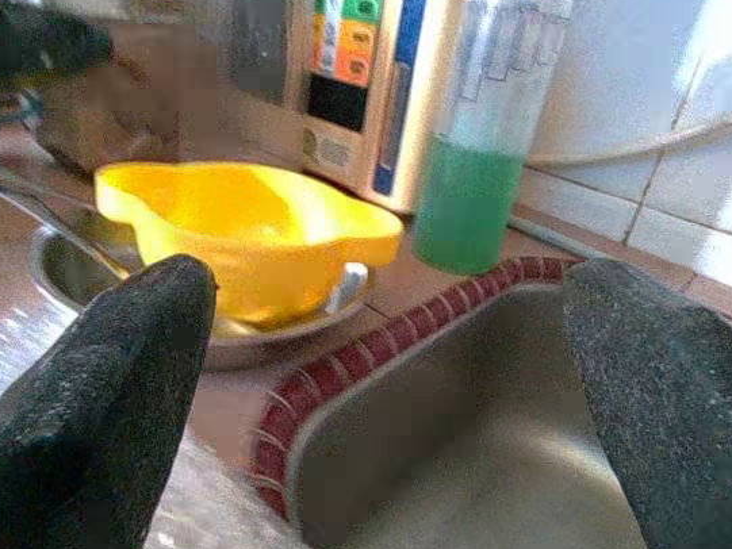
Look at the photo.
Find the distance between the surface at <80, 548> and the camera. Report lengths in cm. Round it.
6 centimetres
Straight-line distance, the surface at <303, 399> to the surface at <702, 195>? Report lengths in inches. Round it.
14 inches
